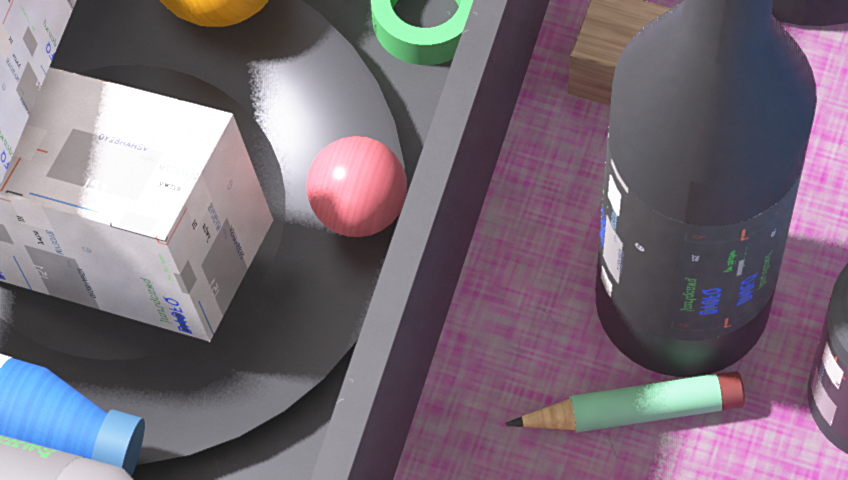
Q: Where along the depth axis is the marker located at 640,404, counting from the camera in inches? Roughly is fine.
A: 46 inches
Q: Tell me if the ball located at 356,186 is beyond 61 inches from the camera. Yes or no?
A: No
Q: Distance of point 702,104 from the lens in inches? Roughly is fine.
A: 39 inches
